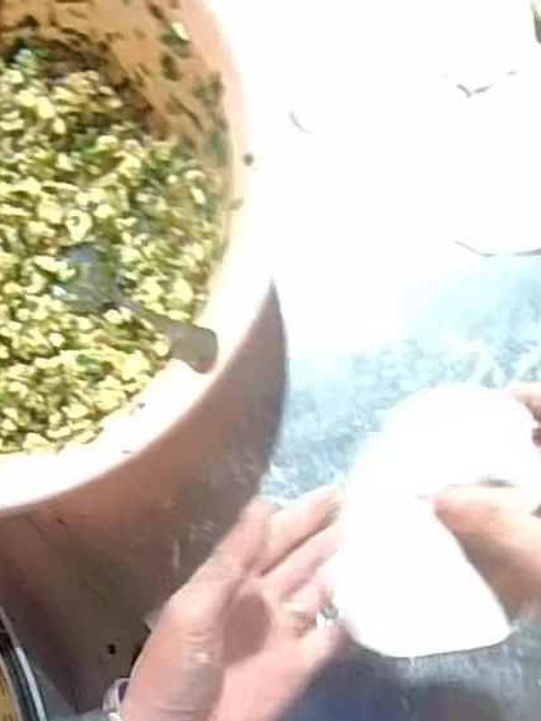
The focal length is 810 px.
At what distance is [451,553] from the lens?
1.116 ft

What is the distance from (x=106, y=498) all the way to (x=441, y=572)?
0.870ft

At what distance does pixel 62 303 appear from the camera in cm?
52.9

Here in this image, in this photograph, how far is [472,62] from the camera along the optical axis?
57.7 cm

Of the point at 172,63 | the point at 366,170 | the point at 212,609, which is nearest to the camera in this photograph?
the point at 212,609

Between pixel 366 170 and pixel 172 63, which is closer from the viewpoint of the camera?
pixel 172 63

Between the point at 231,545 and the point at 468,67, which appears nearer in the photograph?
the point at 231,545

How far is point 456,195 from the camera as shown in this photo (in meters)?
0.565

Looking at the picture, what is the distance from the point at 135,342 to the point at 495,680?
0.305 metres

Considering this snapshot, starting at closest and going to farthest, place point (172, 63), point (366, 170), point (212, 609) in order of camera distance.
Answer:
point (212, 609), point (172, 63), point (366, 170)

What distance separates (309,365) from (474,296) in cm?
11.2

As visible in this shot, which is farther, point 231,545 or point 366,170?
point 366,170

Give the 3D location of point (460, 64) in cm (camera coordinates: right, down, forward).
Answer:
(11.5, -18.1, 57.5)

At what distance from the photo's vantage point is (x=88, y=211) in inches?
21.46

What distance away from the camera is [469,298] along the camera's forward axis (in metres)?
0.554

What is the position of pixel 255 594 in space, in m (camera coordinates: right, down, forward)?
(-0.007, 0.108, 0.365)

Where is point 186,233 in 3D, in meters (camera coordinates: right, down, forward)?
(-0.055, -0.077, 0.528)

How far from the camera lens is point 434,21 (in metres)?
0.576

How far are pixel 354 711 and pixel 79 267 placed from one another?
338 mm

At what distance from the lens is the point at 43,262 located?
20.81 inches

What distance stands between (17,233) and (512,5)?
34.1cm

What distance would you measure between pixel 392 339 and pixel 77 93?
255mm

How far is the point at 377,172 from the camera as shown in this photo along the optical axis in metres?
0.563
